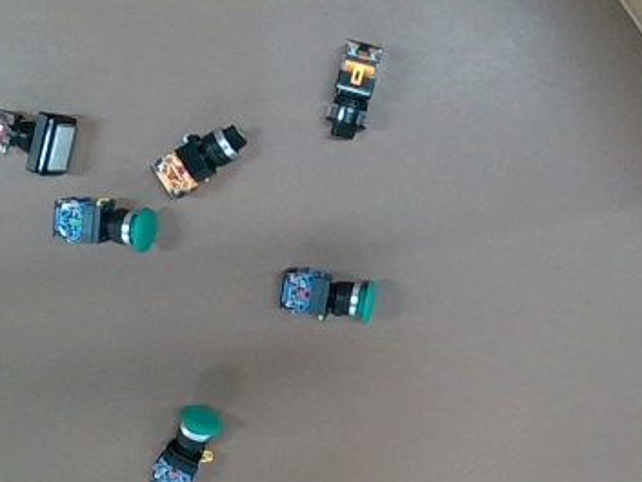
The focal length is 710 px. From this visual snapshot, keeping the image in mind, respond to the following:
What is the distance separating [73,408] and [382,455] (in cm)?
29.1

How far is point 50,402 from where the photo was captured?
26.20 inches

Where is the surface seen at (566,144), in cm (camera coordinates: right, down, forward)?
(20.8, -8.2, 58.6)

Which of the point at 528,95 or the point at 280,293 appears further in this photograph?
the point at 280,293

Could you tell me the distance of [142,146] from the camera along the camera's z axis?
619 mm

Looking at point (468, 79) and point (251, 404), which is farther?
point (251, 404)

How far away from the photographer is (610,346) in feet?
2.003

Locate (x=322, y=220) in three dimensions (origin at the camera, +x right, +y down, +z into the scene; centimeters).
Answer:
(0.2, -1.7, 61.6)

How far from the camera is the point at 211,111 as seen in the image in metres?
0.609

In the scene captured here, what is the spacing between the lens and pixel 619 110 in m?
0.578

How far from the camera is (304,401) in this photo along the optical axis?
64.4 cm

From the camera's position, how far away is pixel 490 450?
2.086 feet

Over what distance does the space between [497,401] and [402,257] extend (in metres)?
0.160

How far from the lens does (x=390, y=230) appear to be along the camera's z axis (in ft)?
2.007

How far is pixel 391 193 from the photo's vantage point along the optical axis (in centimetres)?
60.7

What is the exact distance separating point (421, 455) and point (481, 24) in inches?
15.18

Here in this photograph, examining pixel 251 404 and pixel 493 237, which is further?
pixel 251 404

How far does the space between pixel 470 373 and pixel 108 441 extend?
34.3cm

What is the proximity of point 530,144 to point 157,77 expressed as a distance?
12.54 inches

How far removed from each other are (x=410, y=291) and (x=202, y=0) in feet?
0.981

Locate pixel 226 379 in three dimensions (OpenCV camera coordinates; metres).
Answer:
(-0.086, 0.127, 0.647)
